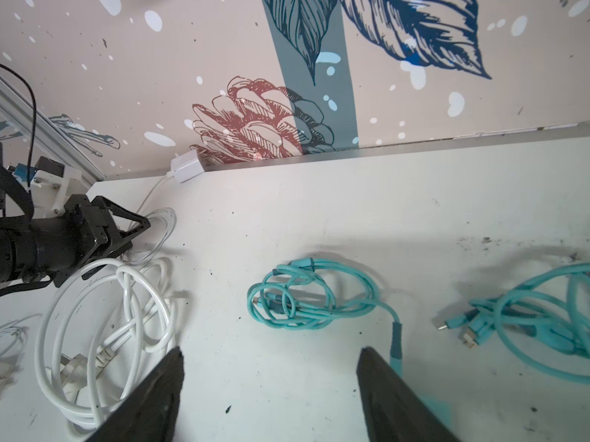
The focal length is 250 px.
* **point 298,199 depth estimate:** 32.9cm
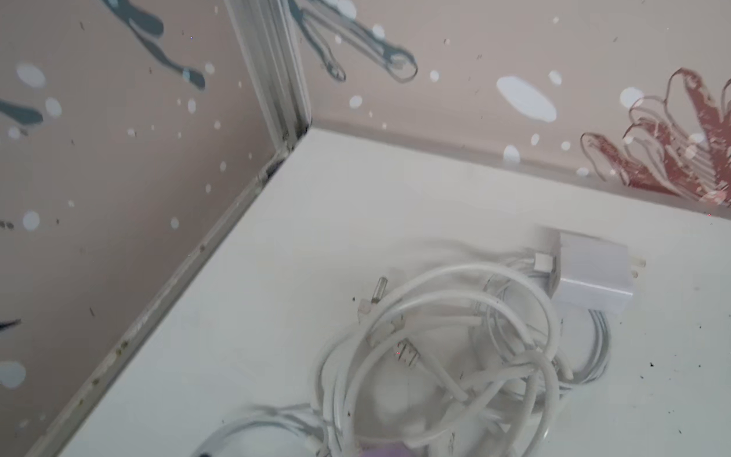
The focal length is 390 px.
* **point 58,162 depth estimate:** 30.4cm
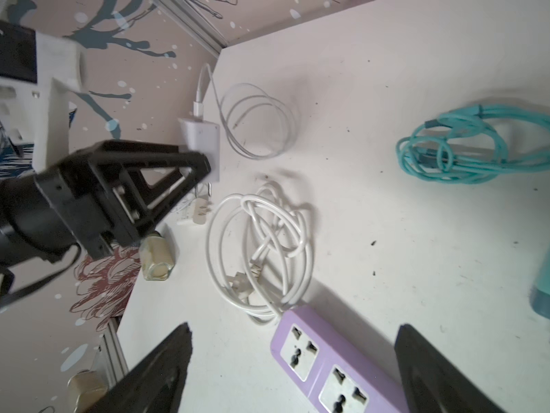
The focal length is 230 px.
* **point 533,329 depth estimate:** 14.4cm
